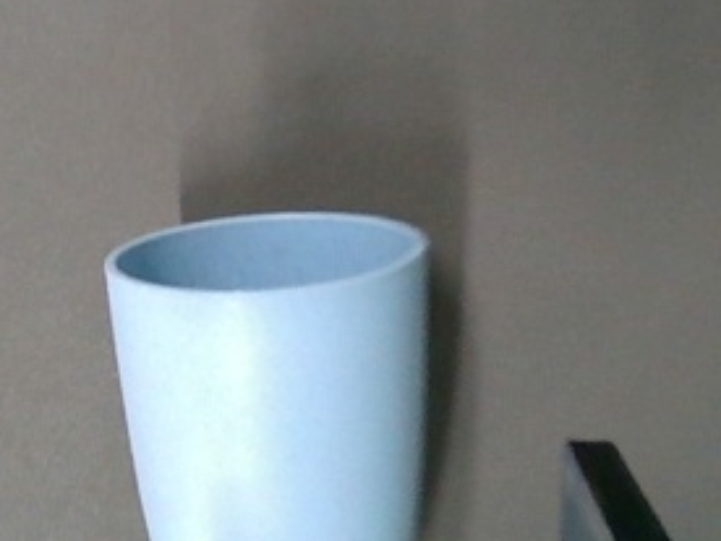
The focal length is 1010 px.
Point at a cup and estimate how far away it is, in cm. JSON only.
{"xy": [267, 327], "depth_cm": 21.3}
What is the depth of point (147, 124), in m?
0.291
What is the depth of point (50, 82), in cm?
29.2
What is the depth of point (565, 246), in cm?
28.6
